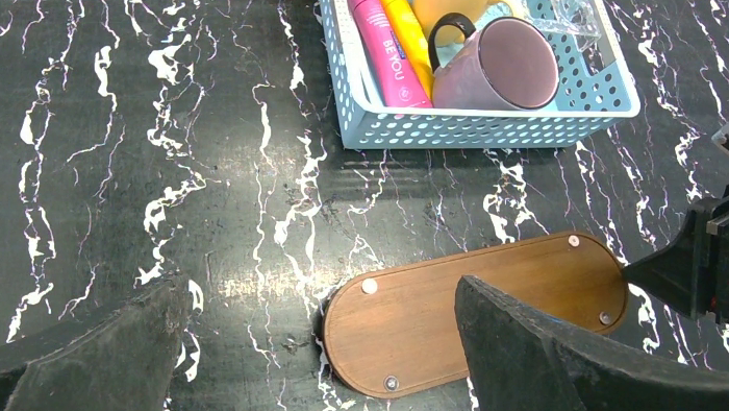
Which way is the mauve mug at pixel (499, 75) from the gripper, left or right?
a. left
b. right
b. right
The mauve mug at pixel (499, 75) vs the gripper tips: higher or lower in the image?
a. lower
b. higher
b. higher
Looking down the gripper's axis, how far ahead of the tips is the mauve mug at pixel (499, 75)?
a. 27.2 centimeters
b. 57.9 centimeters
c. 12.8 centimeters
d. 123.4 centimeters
a. 27.2 centimeters
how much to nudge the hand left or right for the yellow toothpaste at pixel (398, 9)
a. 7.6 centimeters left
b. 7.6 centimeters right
b. 7.6 centimeters right
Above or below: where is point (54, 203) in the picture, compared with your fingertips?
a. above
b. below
a. above
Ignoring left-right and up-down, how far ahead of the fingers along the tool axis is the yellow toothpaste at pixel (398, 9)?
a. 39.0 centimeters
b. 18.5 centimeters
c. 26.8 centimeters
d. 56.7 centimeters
a. 39.0 centimeters
